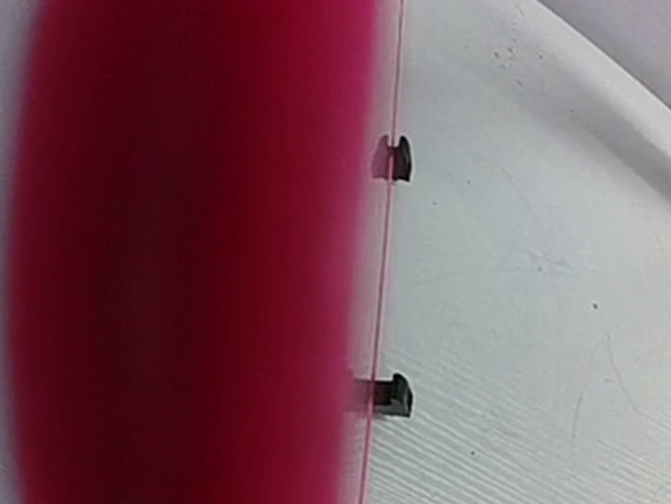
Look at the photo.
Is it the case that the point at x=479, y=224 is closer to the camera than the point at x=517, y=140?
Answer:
Yes
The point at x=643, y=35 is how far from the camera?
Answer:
672 mm
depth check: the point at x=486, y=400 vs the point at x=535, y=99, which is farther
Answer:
The point at x=535, y=99
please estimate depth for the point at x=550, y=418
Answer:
386 mm
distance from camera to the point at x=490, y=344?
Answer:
393 mm
